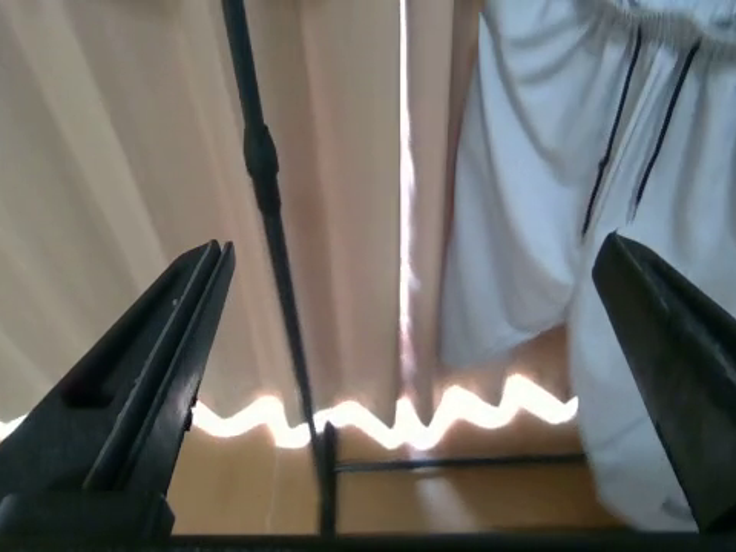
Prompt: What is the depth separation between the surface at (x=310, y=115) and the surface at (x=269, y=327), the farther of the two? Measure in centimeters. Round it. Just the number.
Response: 23

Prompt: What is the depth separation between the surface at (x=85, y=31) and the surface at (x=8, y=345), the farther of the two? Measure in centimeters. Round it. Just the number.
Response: 46

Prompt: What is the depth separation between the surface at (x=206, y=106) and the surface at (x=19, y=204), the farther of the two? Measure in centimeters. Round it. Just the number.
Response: 12

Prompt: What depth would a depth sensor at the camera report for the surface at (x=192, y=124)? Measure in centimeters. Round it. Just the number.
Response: 64

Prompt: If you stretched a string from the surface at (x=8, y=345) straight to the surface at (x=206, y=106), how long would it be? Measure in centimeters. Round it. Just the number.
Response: 73

